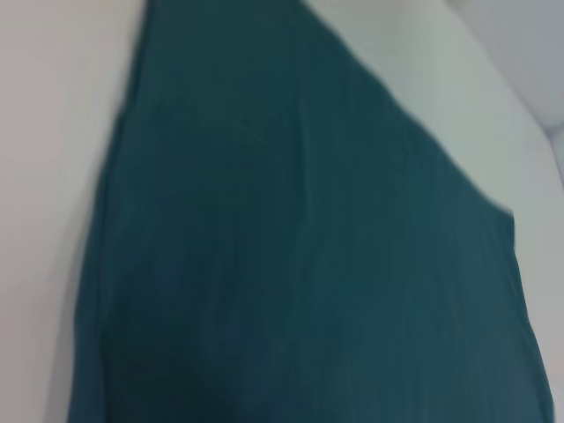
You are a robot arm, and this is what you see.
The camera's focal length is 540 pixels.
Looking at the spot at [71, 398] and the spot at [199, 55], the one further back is the spot at [199, 55].
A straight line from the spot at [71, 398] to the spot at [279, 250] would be 151 mm long.
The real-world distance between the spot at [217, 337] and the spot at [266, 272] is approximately 57 mm.
